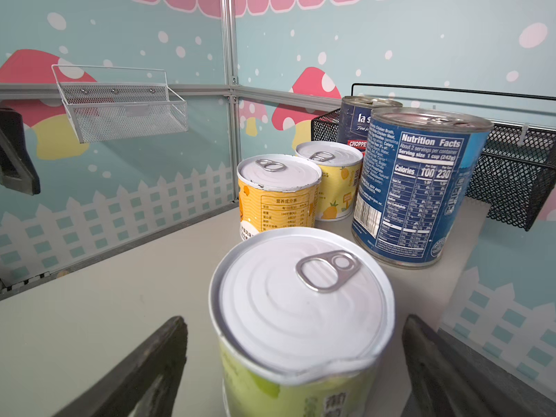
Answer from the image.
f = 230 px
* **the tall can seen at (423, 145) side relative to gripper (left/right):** right
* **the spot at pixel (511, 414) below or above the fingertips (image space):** below
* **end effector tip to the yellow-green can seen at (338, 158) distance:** 18.3 cm
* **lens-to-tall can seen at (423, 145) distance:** 15.5 cm
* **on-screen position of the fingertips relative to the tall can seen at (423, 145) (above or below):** below
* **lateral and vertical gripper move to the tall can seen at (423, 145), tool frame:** 8.8 cm right / 4.8 cm up
